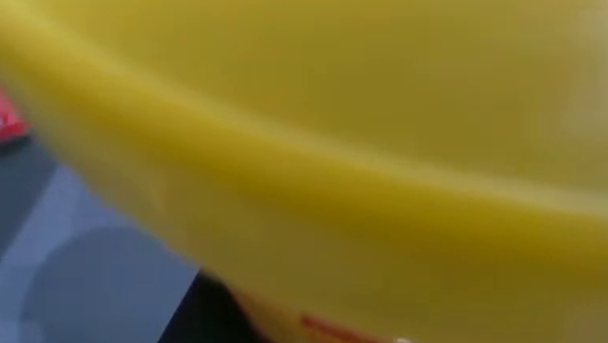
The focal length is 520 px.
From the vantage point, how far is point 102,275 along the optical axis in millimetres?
253

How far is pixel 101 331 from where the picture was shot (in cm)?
24.1

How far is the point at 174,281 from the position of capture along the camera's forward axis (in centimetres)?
25.5

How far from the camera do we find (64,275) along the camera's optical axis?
0.824 feet

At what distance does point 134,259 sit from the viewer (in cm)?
25.8

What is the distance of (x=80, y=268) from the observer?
0.253 metres

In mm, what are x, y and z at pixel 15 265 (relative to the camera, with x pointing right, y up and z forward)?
(-129, -43, 251)

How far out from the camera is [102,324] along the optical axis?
242mm

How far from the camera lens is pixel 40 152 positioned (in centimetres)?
27.8

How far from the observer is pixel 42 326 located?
23.9cm

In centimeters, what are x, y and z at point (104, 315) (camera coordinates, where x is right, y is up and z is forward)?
(-8.8, -6.4, 24.4)
